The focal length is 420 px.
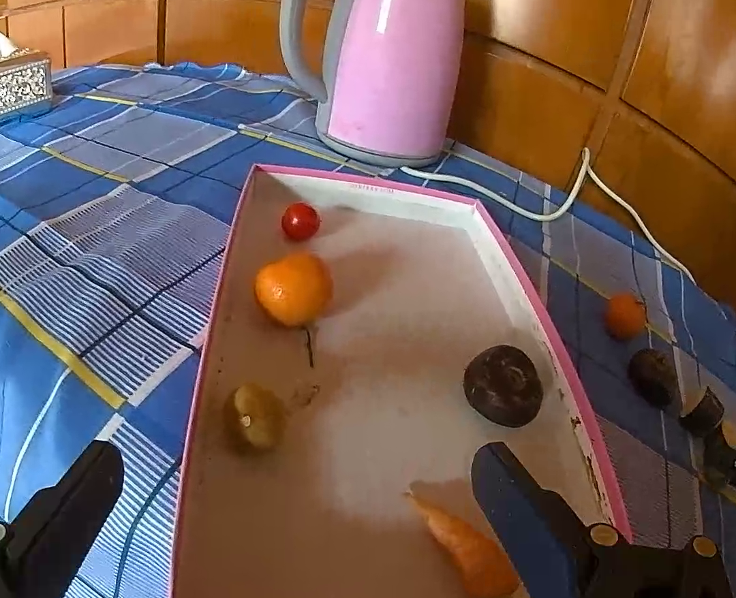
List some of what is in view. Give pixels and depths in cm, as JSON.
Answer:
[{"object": "dark round fruit", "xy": [502, 385], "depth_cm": 20.0}, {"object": "pink kettle", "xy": [384, 50], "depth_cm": 35.1}, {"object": "cherry tomato", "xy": [300, 221], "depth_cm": 27.5}, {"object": "pink-rimmed tray", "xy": [218, 323], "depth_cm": 18.8}, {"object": "small brownish fruit", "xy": [255, 418], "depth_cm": 15.4}, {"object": "mandarin", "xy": [293, 289], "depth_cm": 20.4}]

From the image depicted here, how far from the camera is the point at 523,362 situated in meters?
0.21

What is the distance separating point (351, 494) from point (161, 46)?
85.4cm

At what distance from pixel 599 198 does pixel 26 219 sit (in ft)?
2.15

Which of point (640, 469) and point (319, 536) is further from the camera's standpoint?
point (640, 469)

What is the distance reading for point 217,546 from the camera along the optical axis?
0.427 feet

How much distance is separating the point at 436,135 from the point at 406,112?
0.169 ft

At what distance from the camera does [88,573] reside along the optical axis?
13.0cm

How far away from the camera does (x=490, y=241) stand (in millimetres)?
316

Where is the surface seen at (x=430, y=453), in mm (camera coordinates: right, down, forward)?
(31, 72, 187)

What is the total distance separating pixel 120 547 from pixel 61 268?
0.18 meters

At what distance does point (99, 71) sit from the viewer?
1.969 feet

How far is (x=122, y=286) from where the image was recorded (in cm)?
21.4

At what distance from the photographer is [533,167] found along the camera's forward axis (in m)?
0.55

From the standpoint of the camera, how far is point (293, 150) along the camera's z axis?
0.41 meters

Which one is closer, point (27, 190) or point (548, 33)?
point (27, 190)

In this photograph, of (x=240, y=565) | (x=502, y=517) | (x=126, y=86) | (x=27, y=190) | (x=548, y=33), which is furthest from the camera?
(x=126, y=86)

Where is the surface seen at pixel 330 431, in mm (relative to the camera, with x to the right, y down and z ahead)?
(-16, 60, 183)
